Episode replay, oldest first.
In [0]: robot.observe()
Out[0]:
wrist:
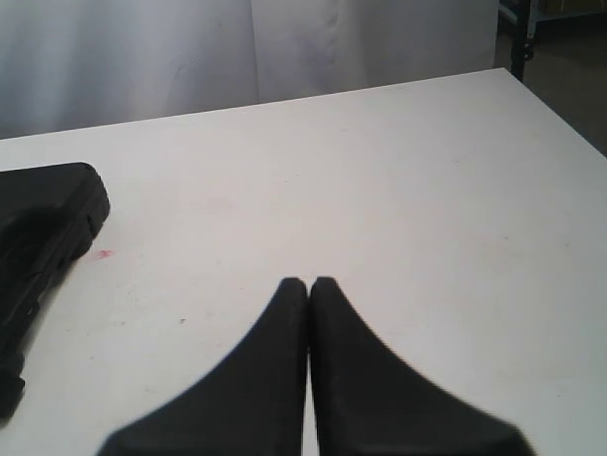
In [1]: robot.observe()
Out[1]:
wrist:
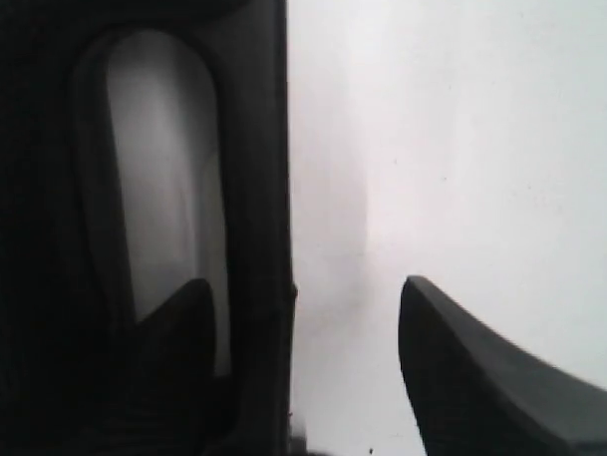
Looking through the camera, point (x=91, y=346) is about 131 mm away.
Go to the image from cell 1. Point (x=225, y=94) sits 114 mm from the camera.
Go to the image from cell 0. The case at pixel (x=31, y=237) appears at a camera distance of 419 mm.
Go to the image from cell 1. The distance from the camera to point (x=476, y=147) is 144 mm.
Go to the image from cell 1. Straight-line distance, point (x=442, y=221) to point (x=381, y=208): 20 mm.
